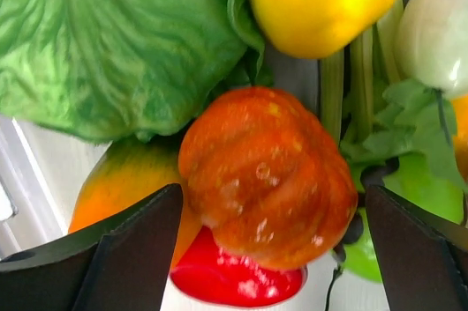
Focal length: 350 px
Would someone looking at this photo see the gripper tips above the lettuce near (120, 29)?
No.
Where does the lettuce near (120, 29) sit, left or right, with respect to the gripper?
In the photo, the lettuce near (120, 29) is found to the left of the gripper.
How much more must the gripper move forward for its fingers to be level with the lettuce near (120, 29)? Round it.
The approach-axis offset between the TCP and the lettuce near (120, 29) is 4 cm.
